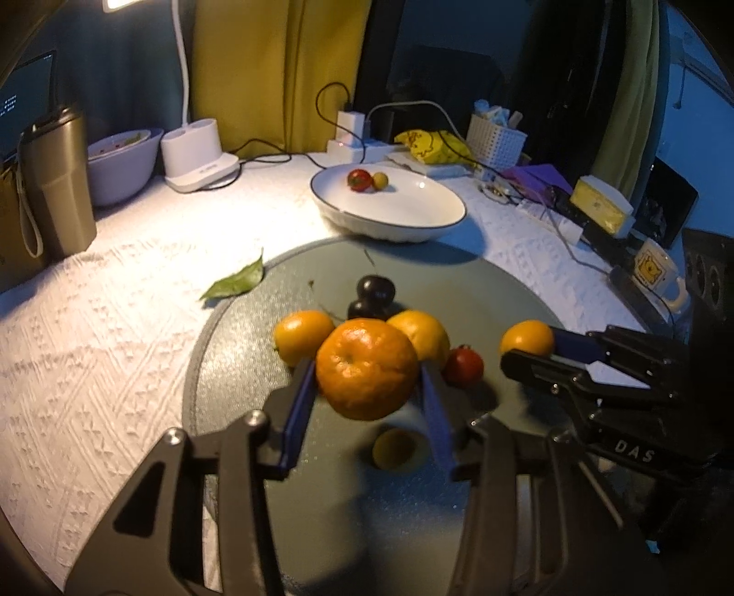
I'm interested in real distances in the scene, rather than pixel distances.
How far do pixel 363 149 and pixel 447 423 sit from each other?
44.6cm

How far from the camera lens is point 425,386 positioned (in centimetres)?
10.5

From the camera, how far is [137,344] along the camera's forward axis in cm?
14.7

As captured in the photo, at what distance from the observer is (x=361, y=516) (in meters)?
0.108

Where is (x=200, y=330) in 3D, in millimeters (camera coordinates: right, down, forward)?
(-113, 23, 169)

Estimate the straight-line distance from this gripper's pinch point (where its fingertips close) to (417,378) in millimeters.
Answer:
30

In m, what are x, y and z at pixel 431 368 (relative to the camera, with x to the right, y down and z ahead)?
(0.026, 0.029, 0.107)

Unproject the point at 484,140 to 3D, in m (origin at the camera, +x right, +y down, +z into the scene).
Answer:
(0.244, -0.317, 0.474)

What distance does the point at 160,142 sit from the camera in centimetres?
27.0

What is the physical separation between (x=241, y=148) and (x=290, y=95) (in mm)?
119

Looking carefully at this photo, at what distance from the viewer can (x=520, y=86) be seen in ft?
2.053

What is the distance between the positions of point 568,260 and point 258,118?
52.2 centimetres

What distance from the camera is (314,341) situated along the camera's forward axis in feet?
0.489

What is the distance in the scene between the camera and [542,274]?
28.9 centimetres

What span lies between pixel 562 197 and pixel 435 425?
520mm

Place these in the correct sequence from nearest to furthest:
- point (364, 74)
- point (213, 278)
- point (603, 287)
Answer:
point (213, 278) → point (603, 287) → point (364, 74)

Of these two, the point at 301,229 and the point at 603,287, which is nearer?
the point at 301,229

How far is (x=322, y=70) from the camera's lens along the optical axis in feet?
1.103

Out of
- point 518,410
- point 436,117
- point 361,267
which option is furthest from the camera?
point 436,117

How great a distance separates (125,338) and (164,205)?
203 mm

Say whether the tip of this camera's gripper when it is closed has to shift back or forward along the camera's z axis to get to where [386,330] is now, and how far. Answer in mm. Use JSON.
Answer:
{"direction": "back", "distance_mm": 18}

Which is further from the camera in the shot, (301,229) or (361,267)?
(301,229)

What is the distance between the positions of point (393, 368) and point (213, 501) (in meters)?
0.116

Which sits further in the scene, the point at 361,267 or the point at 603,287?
the point at 603,287

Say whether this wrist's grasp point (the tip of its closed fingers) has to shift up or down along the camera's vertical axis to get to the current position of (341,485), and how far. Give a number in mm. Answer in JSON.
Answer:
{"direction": "down", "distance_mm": 61}

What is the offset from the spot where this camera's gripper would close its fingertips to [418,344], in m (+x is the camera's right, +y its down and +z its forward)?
(0.028, -0.009, 0.013)

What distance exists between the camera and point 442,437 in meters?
0.075
